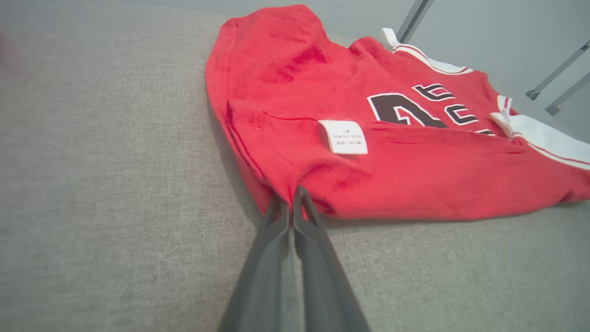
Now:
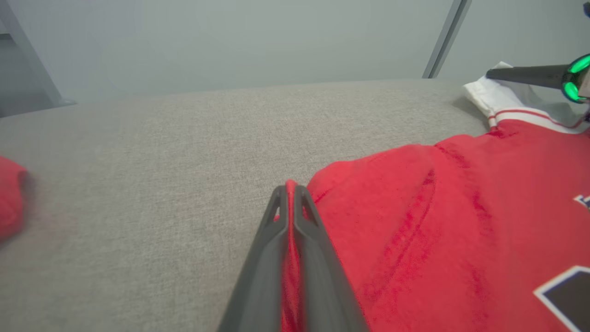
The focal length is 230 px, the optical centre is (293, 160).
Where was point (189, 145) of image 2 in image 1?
[147, 36]
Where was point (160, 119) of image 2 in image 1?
[122, 14]
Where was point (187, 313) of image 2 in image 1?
[130, 130]
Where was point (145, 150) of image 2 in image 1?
[105, 32]
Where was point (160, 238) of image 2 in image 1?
[113, 87]
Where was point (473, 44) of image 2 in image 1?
[435, 31]
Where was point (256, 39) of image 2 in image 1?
out of view
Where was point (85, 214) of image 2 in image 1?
[48, 64]
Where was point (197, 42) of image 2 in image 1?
out of view
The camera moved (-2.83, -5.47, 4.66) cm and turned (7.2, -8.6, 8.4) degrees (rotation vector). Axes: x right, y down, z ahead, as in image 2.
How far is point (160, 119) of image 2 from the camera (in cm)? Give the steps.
In image 1: (122, 14)
Lens distortion: too large to triangulate
Estimated depth ≈ 21.7 cm
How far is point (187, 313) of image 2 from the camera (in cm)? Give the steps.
In image 1: (130, 130)
Lens distortion: small
With the camera's turn undone = (130, 130) rotated by (-7.2, 8.6, -8.4) degrees = (177, 180)
Shift in y = 180 − 313 = -133 px
Pixels from centre = 180 − 160 = 20 px
Depth = (focal length × move down − pixels from centre × move ahead) ÷ shift = (230 × (-5.47) − 20 × 4.66) ÷ (-133) = (-1258.1 − 93.2) ÷ (-133) = -1351.3 ÷ (-133) = 10.2 cm
